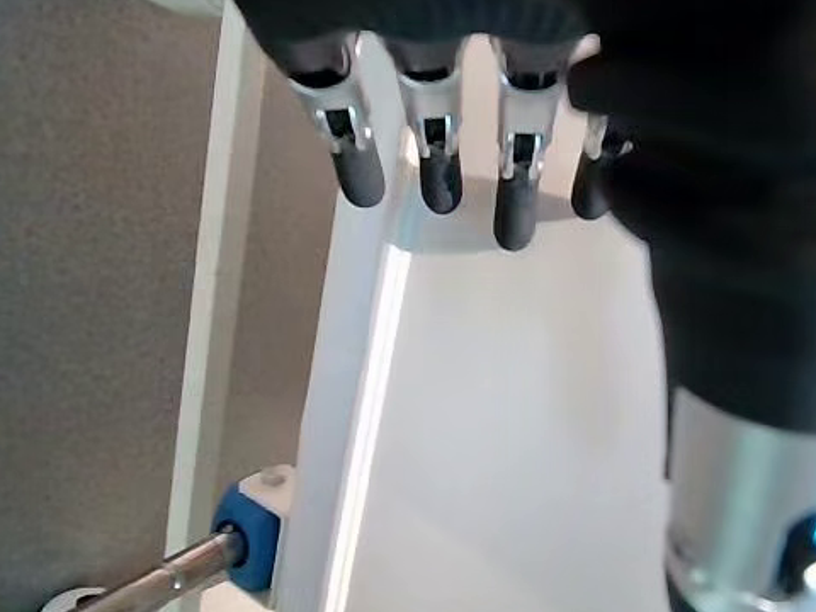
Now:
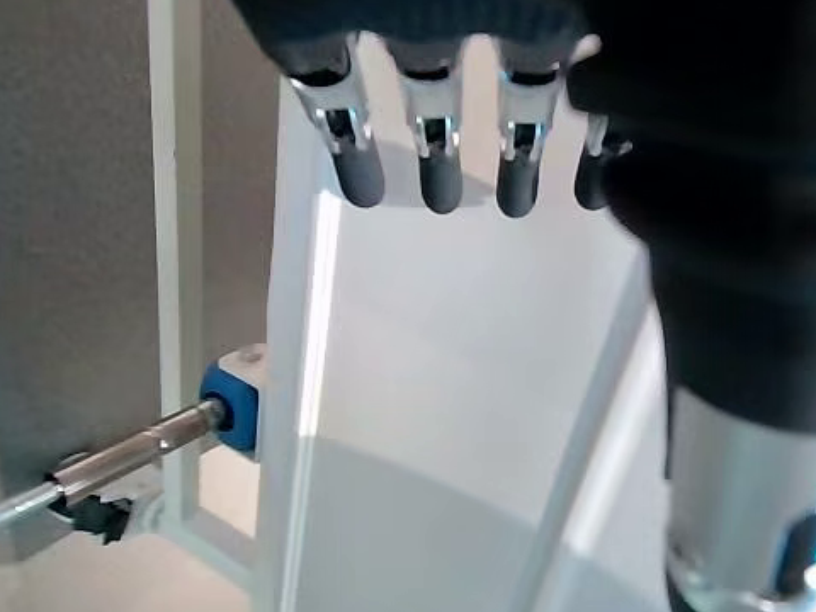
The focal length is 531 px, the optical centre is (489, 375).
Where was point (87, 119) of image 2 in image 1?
[136, 243]
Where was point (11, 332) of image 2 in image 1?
[22, 453]
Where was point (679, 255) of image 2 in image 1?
on the gripper
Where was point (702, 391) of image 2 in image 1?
on the gripper
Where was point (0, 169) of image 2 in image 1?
[42, 287]
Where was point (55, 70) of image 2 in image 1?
[111, 198]
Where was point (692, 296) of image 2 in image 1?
on the gripper
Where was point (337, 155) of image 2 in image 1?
on the gripper
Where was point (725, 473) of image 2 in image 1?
on the gripper
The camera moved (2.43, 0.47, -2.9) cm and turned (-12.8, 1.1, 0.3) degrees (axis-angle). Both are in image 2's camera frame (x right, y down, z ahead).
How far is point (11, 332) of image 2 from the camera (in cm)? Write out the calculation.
Match in image 1: (22, 453)
Lens distortion: small
Without the rotation = (22, 453) rotated by (12.8, -1.1, -0.3) degrees = (8, 337)
Disparity in y = 337 - 332 = 5 px, too small to triangulate
Estimated depth ~ 42.4 cm
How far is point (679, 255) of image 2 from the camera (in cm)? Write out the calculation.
Match in image 1: it moves with the camera, so can't triangulate
Estimated depth ~ 5.6 cm
